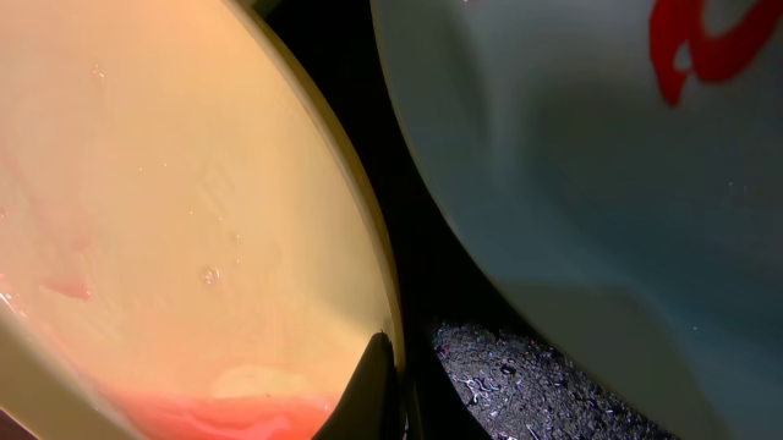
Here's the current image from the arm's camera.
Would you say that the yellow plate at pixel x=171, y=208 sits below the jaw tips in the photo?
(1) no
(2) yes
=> 1
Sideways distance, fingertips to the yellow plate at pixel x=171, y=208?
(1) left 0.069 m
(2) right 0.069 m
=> 1
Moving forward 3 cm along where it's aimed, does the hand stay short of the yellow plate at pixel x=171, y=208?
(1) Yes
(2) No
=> 1
